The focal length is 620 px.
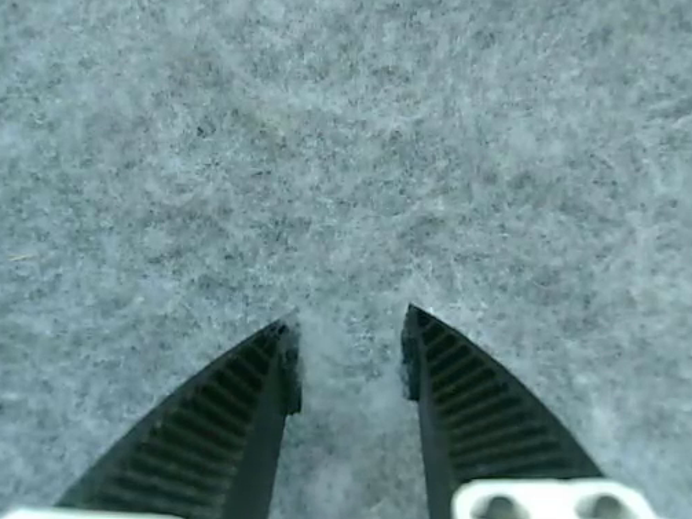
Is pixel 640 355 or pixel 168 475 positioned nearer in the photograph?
pixel 168 475

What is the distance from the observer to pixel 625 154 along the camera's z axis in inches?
5.09

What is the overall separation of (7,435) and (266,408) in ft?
0.211

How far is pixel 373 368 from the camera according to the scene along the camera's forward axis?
0.129 metres

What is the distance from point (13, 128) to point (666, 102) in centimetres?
14.0

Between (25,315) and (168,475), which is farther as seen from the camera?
(25,315)

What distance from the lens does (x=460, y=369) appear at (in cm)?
11.3

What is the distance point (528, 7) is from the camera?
0.435 ft

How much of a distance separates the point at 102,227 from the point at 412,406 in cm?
7.5

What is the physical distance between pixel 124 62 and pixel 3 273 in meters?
0.053

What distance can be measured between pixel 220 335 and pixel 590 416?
0.251ft

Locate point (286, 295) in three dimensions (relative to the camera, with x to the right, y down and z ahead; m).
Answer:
(-0.012, 0.007, 0.130)

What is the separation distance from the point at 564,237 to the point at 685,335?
30mm

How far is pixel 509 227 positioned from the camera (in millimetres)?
129

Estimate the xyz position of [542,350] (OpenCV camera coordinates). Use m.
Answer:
(0.040, 0.018, 0.127)

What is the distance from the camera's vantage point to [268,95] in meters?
0.133

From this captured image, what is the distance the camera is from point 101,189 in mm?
134

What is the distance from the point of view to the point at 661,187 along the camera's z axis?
0.129 metres

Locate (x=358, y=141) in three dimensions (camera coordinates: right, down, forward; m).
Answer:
(0.003, -0.025, 0.132)

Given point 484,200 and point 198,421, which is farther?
point 484,200

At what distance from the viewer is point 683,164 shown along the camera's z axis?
0.129 m
